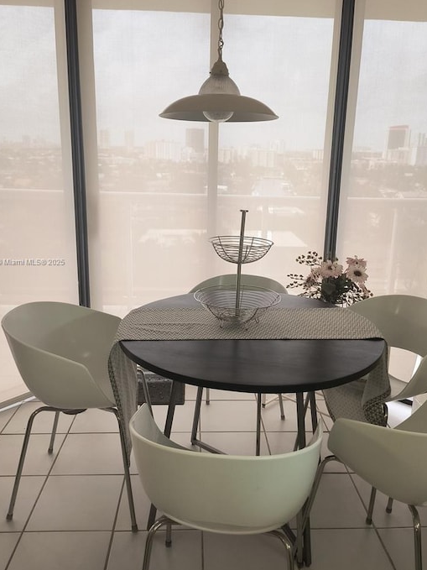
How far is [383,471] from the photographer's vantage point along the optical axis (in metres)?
1.38

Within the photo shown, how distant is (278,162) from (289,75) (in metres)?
0.56

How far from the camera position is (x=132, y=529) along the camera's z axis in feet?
6.55

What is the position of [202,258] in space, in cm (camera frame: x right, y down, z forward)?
(-8, -19, 335)

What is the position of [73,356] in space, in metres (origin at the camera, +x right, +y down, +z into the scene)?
(-0.66, 0.34, 2.32)

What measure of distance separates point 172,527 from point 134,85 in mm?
2492

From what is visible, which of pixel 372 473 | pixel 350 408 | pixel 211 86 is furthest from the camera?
pixel 350 408

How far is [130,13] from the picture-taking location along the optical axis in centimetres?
290

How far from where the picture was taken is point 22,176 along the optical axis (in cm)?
278

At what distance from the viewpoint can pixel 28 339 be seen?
84.0 inches

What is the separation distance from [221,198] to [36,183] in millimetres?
1171

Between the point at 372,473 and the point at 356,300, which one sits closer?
the point at 372,473

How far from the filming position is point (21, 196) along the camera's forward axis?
2.80 meters

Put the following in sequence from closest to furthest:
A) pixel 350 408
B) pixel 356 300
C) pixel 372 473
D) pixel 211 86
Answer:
1. pixel 372 473
2. pixel 211 86
3. pixel 350 408
4. pixel 356 300

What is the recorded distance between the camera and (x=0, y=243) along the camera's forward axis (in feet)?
9.04

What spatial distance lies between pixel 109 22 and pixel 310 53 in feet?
4.20

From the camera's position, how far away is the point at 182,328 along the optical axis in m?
1.93

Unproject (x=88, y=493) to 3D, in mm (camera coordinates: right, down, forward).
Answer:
(-556, 925, 2201)

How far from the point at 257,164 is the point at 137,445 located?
235 cm

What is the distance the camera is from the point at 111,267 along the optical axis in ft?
10.9

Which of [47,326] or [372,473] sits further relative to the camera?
[47,326]

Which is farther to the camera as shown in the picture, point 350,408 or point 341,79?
point 341,79

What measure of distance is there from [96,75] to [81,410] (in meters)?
2.10
